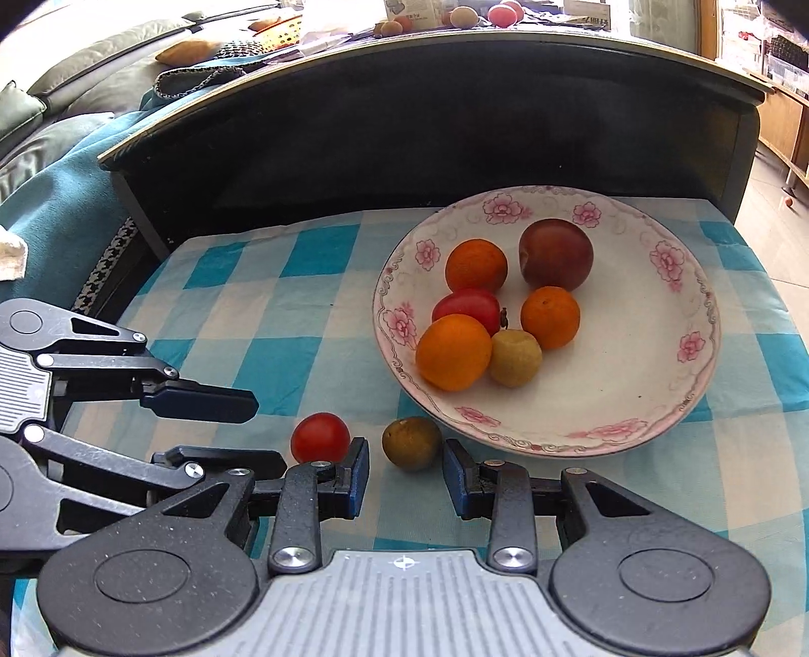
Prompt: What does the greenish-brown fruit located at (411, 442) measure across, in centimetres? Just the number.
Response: 2.6

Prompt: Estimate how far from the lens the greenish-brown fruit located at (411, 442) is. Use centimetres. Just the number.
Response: 15.7

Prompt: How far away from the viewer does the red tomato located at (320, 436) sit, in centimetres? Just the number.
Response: 15.0

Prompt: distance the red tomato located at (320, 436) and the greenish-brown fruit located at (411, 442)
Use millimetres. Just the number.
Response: 38

